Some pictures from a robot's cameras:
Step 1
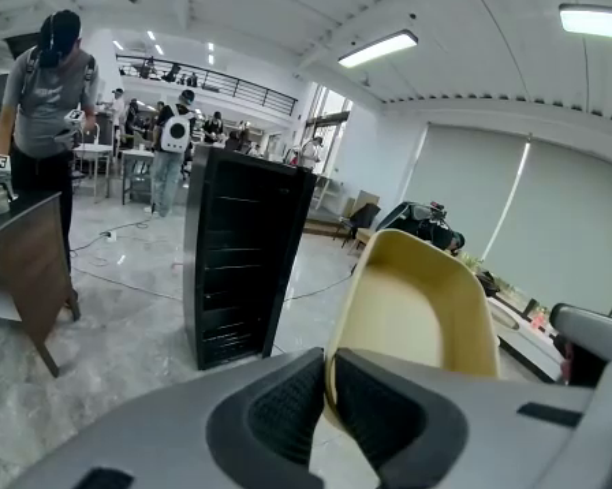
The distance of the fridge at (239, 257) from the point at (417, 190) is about 3.4 m.
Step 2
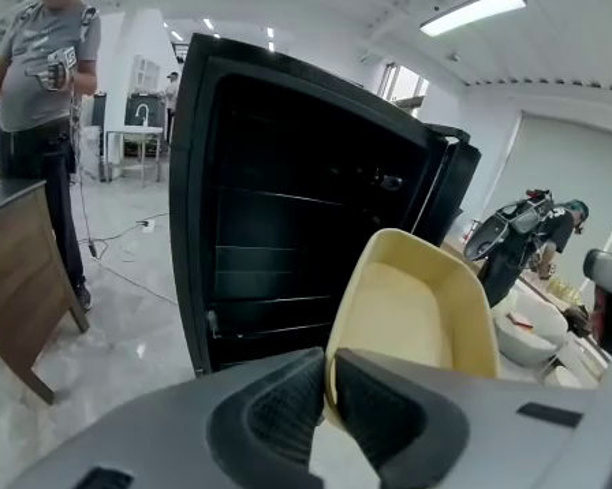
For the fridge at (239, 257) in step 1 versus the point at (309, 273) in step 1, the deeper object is the point at (309, 273) in step 1.
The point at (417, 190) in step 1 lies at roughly 3.2 m from the camera.
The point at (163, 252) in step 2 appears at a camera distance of 1.5 m.
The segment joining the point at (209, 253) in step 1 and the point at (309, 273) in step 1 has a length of 1.7 m.
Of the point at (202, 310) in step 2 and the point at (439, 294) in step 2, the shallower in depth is the point at (439, 294) in step 2.
